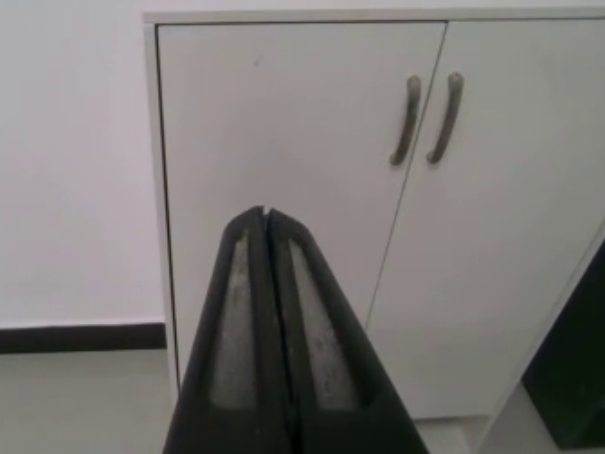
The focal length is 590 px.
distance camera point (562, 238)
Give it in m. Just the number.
0.686
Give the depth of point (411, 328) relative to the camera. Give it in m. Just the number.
0.748
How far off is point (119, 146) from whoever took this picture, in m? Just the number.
0.801
